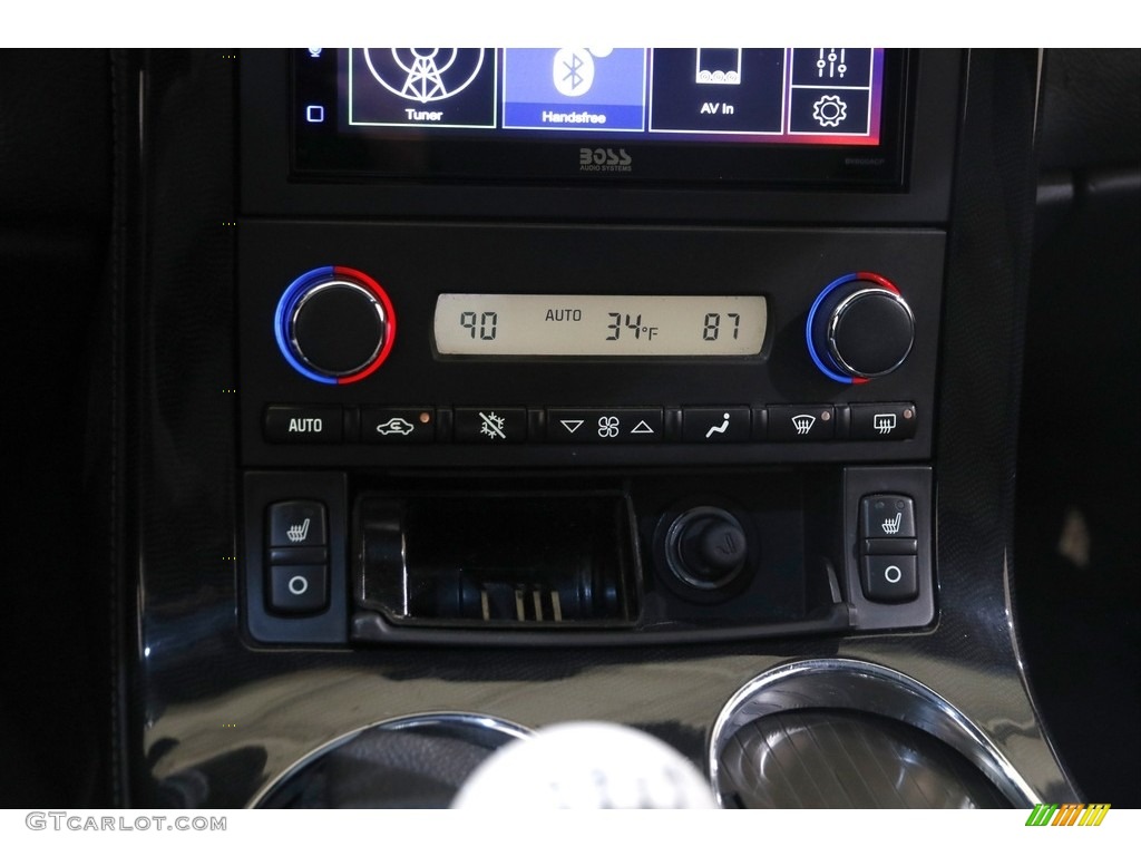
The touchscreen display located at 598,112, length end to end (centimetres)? 17.3 centimeters
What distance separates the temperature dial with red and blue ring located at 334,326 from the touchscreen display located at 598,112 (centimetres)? 9.6 centimeters
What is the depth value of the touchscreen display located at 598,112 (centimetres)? 46.4 centimeters
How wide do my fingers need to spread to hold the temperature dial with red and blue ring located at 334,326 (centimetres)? 3.5 centimeters
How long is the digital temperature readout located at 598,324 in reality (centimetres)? 9.7 centimeters
